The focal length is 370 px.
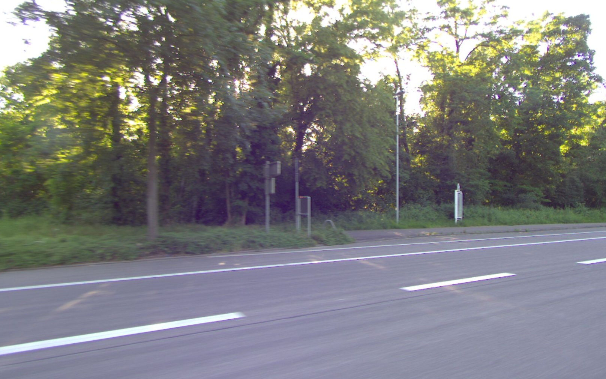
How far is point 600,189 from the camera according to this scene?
38.7m

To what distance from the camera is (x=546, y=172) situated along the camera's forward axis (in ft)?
119

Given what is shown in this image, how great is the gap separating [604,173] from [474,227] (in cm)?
2443

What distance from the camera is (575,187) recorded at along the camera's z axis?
38054mm

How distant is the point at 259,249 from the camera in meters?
12.5

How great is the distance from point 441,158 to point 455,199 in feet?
25.8

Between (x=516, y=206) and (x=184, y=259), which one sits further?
(x=516, y=206)

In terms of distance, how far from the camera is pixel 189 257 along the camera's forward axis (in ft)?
34.3

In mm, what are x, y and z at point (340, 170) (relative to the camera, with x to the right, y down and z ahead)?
(2335, -1113, 22844)

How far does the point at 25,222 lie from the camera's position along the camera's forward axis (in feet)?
53.0

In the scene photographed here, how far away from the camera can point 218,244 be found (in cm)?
1218

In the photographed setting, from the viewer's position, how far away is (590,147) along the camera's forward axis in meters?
39.6

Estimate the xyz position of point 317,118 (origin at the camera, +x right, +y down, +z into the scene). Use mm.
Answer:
(703, -3401, 18471)

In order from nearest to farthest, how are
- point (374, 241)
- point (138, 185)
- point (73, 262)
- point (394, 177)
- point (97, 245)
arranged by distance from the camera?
point (73, 262) < point (97, 245) < point (374, 241) < point (138, 185) < point (394, 177)

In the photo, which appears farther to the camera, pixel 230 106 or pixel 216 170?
pixel 216 170

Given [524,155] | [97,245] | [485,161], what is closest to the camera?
[97,245]

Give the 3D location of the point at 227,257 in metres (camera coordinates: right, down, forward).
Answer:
(-2.12, 1.84, 10.34)

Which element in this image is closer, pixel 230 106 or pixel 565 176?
pixel 230 106

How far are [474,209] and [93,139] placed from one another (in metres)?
28.1

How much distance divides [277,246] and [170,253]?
379cm

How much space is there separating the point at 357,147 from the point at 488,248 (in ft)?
30.3

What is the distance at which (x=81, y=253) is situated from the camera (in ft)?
32.7

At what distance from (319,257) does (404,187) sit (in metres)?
24.0
